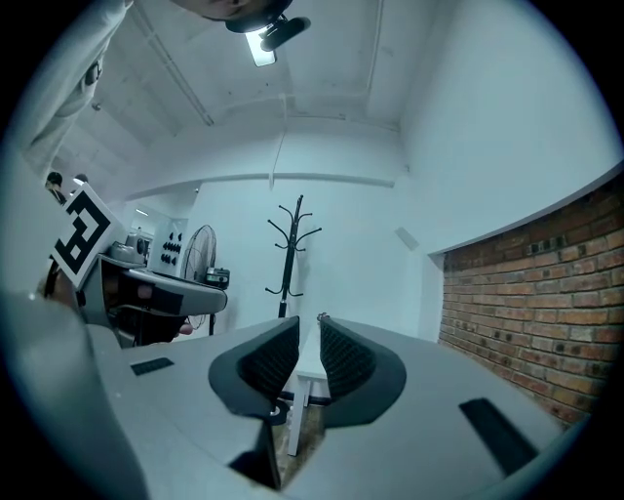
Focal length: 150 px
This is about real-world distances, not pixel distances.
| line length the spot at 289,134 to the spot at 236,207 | 111 cm. |
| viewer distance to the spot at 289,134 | 155 cm. |
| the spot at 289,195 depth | 140 cm. |
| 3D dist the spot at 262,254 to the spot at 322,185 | 88 cm. |
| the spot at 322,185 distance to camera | 140 cm. |
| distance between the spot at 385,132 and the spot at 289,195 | 147 cm. |
